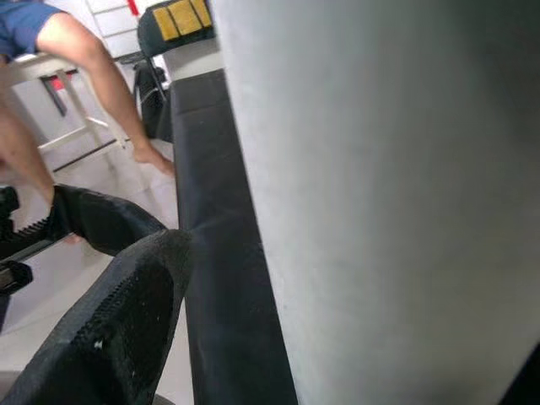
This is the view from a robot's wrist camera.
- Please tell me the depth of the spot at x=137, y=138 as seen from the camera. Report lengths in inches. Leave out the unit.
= 40.9
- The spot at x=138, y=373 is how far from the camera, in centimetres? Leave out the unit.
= 6.5
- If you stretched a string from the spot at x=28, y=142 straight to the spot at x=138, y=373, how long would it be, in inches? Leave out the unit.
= 43.2
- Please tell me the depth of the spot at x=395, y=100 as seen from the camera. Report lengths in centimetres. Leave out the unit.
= 4.7
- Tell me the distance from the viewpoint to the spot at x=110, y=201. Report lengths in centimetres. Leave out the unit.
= 16.0
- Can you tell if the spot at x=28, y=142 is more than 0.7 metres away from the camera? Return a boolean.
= true
